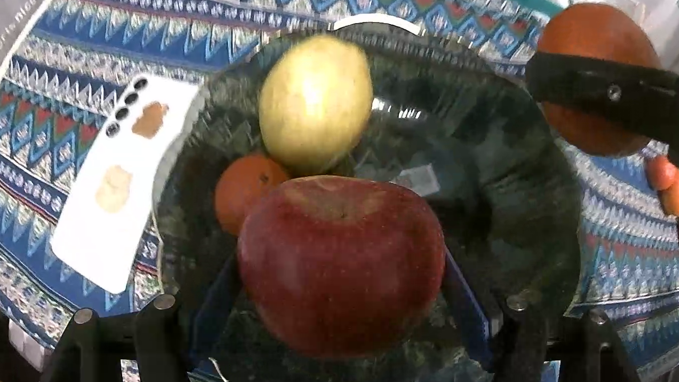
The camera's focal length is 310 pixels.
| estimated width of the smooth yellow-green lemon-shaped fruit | 8.0 cm |
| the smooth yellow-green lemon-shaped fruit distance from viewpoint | 15.1 cm |
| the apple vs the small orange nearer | the apple |
